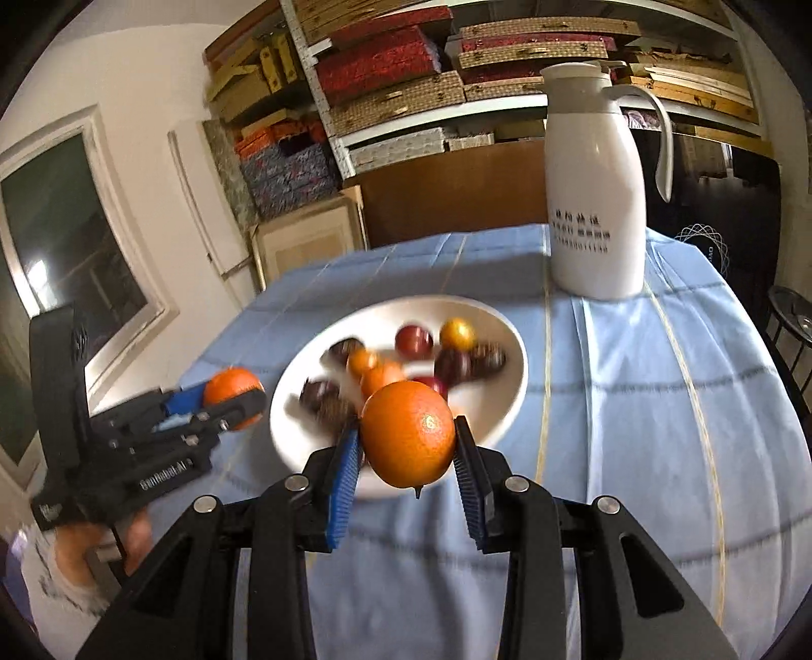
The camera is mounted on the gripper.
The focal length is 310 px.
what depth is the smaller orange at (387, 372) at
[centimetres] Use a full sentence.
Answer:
Seen from the camera, the smaller orange at (387, 372) lies at a depth of 28.3 cm.
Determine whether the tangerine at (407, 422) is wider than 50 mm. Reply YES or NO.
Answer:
NO
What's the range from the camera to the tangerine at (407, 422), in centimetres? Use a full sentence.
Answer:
The tangerine at (407, 422) lies at roughly 10.3 cm from the camera.
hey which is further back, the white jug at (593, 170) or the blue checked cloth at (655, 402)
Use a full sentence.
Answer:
For the white jug at (593, 170) versus the blue checked cloth at (655, 402), the deeper object is the white jug.
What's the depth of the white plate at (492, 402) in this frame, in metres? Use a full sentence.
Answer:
The white plate at (492, 402) appears at a camera distance of 0.265 m.
